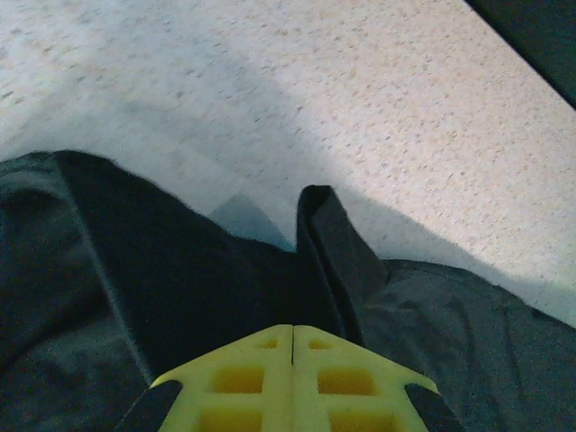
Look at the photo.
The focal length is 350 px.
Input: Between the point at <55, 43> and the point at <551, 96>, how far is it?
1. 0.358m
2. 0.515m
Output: 2
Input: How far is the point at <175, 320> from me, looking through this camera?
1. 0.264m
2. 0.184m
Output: 2
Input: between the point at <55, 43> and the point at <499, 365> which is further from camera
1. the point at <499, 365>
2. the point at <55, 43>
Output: 1
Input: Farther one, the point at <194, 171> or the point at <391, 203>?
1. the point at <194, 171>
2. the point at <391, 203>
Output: 2
